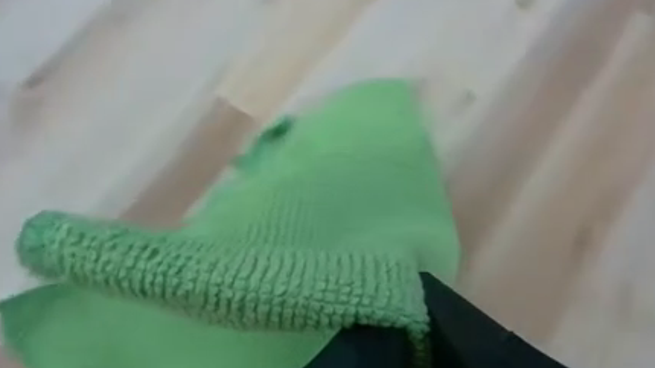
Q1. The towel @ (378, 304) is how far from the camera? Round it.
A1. ~8cm

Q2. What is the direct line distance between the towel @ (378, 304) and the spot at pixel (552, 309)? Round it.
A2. ~16cm

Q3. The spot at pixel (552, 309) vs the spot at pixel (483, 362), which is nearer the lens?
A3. the spot at pixel (483, 362)

